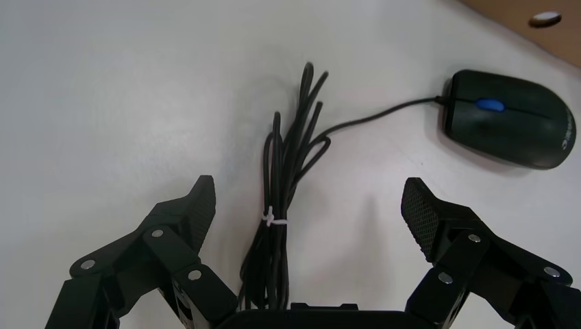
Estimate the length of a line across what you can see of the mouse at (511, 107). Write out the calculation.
Physical size ~ 5.9 cm
Opposite edges: (496, 157), (521, 79)
Apparent size = sqrt((521 - 496)**2 + (157 - 79)**2) = 82 px
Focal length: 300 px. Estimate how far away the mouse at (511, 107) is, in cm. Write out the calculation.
Distance from the camera = focal length * physical size / apparent size = 300 * 5.9 / 82 = 21.6 cm
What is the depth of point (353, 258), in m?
0.196
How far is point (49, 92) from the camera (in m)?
0.159
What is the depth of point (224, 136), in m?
0.179
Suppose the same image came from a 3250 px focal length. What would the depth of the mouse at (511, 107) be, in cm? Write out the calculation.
Distance from the camera = focal length * physical size / apparent size = 3250 * 5.9 / 82 = 233.8 cm
